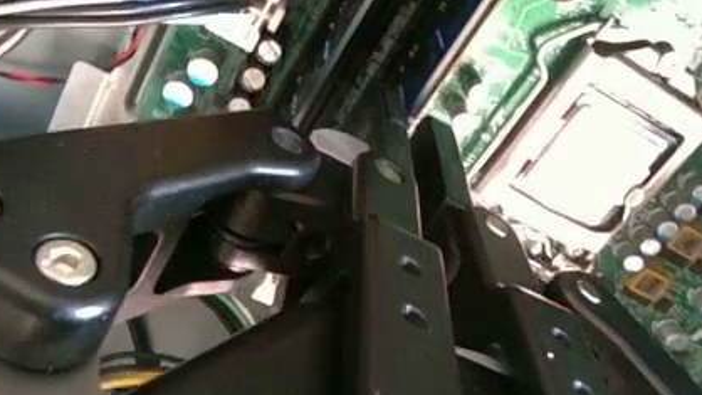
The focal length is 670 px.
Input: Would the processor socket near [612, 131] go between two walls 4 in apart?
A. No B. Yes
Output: B
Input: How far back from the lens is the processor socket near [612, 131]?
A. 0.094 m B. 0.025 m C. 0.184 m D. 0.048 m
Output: C
